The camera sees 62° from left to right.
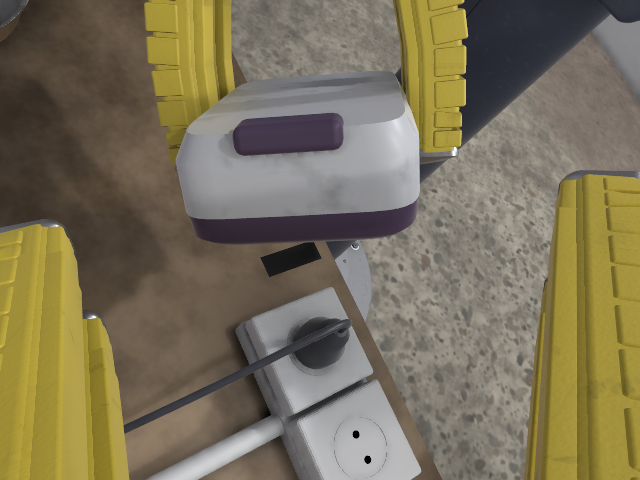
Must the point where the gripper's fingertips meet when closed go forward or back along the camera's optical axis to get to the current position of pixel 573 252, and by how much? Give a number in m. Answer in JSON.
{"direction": "back", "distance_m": 0.044}

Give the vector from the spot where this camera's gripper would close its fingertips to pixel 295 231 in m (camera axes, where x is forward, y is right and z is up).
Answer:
(0.019, -0.006, 0.009)

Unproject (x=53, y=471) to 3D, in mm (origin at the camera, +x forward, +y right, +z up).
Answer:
(73, -36, -31)

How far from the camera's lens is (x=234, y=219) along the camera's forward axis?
165mm

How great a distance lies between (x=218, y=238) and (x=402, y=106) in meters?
0.072

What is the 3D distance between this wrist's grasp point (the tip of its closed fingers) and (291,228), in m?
0.022

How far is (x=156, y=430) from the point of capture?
1.240ft

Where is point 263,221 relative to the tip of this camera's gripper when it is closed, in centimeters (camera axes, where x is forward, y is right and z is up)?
(1.8, -1.6, 1.2)

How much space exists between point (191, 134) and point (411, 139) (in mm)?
66

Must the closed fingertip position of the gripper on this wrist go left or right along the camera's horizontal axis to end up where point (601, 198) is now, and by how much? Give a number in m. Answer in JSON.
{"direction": "right", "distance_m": 0.063}

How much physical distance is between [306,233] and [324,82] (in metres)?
0.091

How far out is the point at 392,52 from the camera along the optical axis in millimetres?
2003

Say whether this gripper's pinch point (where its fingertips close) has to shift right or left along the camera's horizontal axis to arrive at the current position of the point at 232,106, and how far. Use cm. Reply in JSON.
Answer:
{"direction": "left", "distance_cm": 3.1}

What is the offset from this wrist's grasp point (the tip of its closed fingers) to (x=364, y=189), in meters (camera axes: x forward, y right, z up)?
(0.010, 0.014, 0.021)

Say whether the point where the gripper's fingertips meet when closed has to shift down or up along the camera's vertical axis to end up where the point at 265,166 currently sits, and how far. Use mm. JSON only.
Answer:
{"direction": "up", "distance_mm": 28}

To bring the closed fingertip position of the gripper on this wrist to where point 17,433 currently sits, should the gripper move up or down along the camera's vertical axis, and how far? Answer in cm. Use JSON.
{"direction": "down", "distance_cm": 2.1}

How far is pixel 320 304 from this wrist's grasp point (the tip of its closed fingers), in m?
0.279

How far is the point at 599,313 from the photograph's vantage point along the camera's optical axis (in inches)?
3.41

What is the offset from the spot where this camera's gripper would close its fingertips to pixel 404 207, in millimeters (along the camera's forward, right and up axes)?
(16, 27, 16)

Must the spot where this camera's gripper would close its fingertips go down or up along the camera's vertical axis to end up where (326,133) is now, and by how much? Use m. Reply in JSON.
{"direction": "up", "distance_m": 0.036}
